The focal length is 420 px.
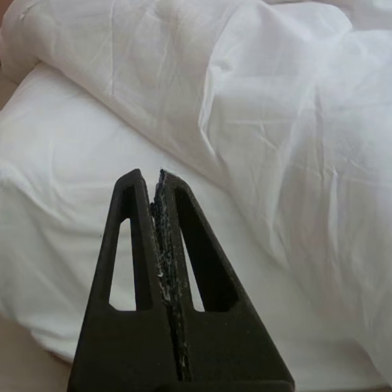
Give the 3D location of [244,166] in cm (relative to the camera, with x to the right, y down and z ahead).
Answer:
(4.4, -2.8, 41.5)

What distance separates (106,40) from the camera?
0.53 metres

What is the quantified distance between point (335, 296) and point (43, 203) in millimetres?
309

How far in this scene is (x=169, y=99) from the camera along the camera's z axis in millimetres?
449

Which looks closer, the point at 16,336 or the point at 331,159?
the point at 331,159

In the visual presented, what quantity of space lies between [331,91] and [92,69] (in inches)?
11.34

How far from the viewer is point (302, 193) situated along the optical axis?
1.333ft

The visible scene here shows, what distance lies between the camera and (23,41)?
687 mm

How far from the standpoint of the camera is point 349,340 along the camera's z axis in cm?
55.5

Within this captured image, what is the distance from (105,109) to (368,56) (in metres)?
0.29

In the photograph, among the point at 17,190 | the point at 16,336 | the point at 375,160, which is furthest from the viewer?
the point at 16,336

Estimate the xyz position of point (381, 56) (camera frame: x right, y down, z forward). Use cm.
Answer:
(16.6, -12.6, 41.7)

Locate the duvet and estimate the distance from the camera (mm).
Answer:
[291, 97], 399 mm

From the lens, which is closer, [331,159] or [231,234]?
[331,159]

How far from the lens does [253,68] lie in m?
0.42

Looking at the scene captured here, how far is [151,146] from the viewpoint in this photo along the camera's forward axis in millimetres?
472

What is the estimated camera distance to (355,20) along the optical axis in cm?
51.0

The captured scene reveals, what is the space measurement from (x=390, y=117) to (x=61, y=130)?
0.34 m
